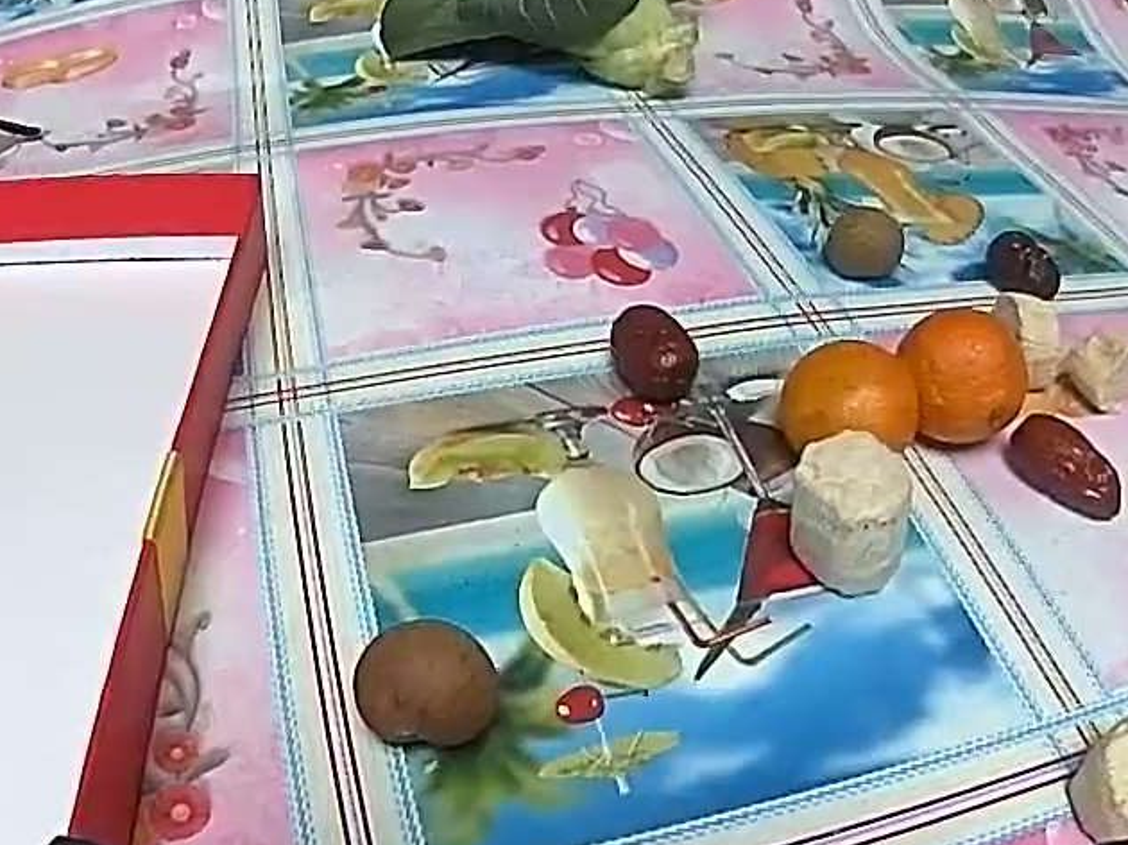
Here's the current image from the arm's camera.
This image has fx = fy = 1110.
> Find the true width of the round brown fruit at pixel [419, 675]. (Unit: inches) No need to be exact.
1 in
